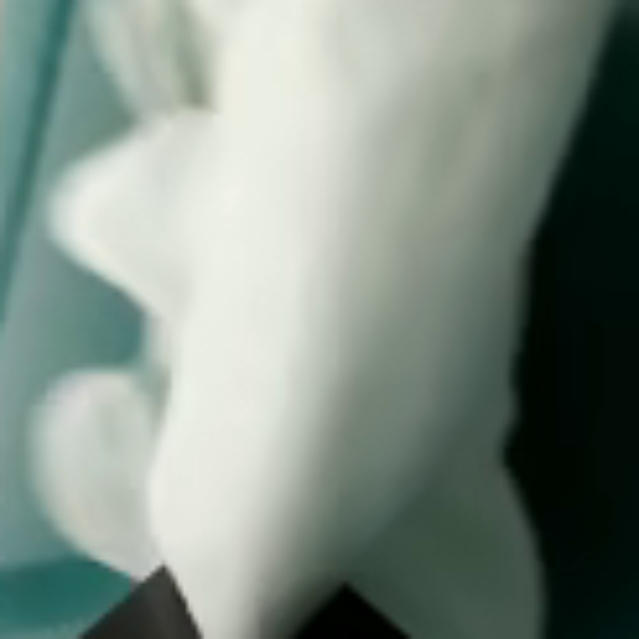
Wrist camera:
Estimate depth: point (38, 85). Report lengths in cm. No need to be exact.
54cm
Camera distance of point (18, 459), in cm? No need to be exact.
57cm
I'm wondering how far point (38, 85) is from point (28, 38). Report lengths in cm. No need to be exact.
2cm
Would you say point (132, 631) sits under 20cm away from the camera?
Yes
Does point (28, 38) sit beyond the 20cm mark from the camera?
Yes
